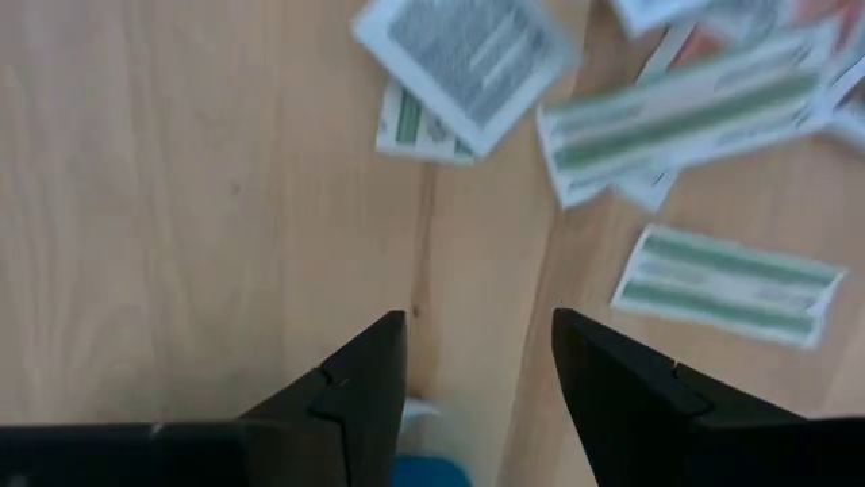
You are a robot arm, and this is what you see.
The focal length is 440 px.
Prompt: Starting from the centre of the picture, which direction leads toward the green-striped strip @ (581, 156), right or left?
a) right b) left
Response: a)

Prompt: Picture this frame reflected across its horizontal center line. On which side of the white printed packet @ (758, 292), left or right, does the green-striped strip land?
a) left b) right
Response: a)

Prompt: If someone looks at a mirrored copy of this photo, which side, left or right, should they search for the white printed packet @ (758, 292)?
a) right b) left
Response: b)

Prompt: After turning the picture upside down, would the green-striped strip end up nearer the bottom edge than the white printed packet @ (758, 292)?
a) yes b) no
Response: a)

